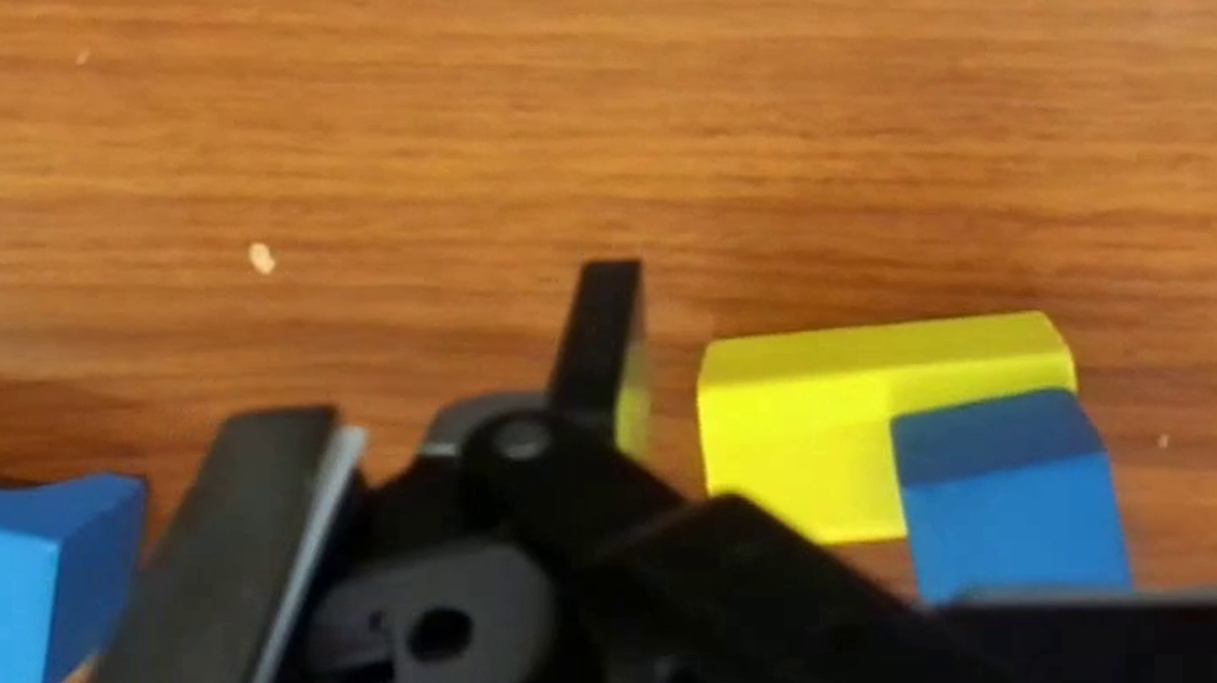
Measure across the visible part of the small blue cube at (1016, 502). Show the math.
Real size ≈ 2.9 cm
Endpoints: (906, 523), (1115, 485)
Size in the image = √((1115 - 906)² + (523 - 485)²) = 212 px
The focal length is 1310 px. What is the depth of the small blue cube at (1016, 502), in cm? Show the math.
Depth = focal length · real size / size in the image = 1310 · 2.9 / 212 = 17.9 cm
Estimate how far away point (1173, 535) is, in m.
0.242
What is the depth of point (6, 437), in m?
0.253
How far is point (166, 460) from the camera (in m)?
0.252
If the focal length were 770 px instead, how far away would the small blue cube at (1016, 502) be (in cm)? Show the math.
Depth = focal length · real size / size in the image = 770 · 2.9 / 212 = 10.5 cm
